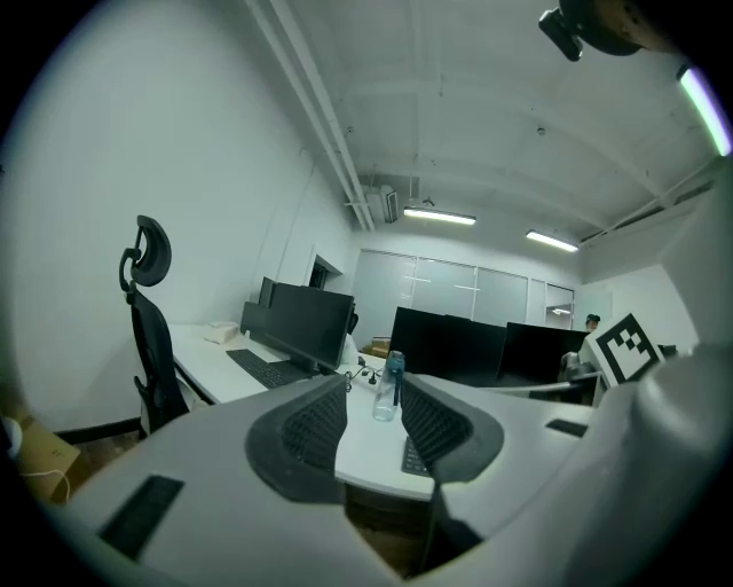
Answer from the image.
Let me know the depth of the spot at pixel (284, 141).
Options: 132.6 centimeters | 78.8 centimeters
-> 132.6 centimeters
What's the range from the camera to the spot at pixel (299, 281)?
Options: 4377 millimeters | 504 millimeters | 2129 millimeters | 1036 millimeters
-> 2129 millimeters
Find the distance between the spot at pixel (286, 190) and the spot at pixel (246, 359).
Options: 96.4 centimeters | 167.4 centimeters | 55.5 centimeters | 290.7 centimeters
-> 167.4 centimeters
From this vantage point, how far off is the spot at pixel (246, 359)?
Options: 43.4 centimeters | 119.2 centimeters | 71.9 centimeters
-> 71.9 centimeters
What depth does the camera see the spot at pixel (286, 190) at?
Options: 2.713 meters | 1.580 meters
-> 1.580 meters
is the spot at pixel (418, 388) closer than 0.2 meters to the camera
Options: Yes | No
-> Yes
